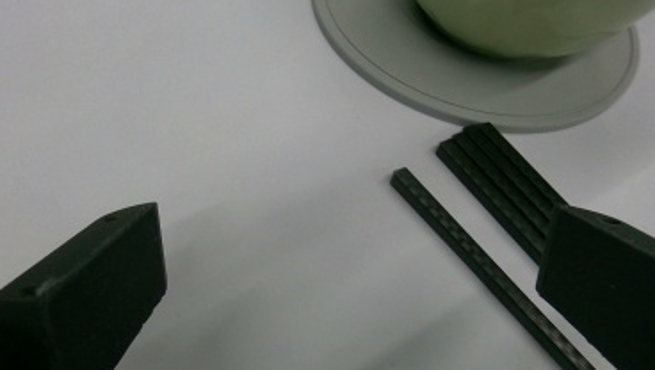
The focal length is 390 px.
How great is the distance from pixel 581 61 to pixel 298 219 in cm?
14.8

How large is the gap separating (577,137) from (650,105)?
45mm

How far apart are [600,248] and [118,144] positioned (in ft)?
0.473

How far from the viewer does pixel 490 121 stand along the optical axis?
0.154m

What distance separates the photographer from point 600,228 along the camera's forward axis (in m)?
0.073

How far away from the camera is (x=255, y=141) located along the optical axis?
0.143 metres

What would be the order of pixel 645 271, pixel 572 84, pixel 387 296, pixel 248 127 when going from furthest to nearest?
pixel 572 84, pixel 248 127, pixel 387 296, pixel 645 271

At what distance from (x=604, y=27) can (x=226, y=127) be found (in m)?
0.138

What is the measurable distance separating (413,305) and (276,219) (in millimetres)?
51

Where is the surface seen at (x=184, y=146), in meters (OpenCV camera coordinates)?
(-0.052, -0.014, 0.139)

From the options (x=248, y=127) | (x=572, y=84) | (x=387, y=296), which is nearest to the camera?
(x=387, y=296)

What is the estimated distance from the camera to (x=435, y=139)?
15.1 centimetres

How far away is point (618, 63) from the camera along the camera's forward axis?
0.179 meters

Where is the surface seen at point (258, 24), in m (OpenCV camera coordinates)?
(-0.031, -0.072, 0.174)

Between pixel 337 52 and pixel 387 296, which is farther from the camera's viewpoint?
pixel 337 52

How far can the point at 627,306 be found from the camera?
68 millimetres

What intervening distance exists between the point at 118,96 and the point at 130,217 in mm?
95

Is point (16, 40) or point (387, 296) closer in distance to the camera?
point (387, 296)

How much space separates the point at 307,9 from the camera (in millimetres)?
182

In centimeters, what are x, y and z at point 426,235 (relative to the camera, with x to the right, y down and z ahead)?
(3.3, 1.7, 13.1)

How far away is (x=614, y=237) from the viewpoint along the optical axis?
0.231 feet

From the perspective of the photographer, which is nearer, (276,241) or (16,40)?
(276,241)

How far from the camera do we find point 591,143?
159 millimetres
